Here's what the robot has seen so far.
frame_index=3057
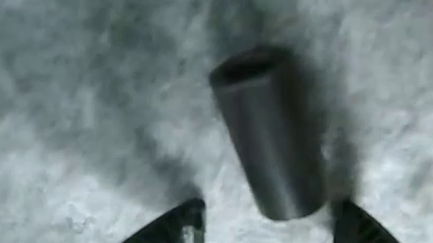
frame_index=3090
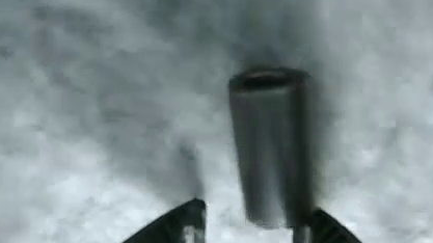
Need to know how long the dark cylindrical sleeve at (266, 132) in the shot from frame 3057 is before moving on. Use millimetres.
37mm.
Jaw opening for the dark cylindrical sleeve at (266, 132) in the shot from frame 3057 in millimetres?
16mm.
